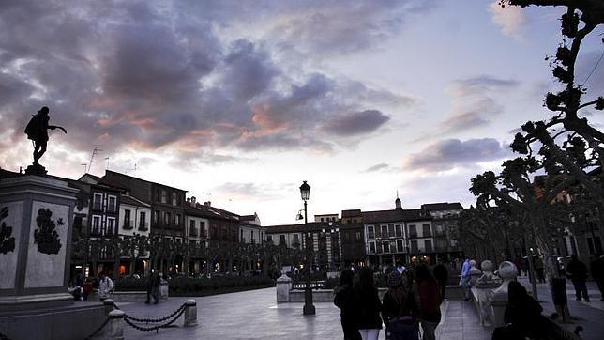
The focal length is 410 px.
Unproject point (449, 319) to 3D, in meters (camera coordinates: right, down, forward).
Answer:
(4.50, 4.56, 12.59)

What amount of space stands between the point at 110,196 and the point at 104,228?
12.7ft

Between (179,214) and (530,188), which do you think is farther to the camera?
(179,214)

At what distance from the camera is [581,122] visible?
8000mm

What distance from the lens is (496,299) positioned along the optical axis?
306 inches

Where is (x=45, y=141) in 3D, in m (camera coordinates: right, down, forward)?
(-6.42, -0.72, 10.34)

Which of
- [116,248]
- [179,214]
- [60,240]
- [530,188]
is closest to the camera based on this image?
[60,240]

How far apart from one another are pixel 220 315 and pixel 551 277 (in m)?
12.1

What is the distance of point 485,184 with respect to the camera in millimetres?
17328

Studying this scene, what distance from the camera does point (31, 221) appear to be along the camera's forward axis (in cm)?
920

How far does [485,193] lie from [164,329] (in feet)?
52.5

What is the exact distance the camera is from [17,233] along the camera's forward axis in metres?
9.04

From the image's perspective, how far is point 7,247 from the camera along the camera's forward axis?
8.96 meters

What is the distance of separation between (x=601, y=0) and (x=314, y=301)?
19.6 metres

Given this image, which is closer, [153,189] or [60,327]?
[60,327]

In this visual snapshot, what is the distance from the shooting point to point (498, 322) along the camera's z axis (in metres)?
7.65

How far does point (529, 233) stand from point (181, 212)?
149 ft

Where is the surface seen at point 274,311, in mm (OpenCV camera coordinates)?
(-1181, 6027, 17641)

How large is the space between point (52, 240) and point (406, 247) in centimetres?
7097

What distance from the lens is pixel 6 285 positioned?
8711 mm

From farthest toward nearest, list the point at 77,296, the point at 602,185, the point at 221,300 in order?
the point at 221,300 > the point at 77,296 > the point at 602,185

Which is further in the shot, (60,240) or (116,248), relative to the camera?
(116,248)

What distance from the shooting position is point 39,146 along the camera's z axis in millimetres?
10320
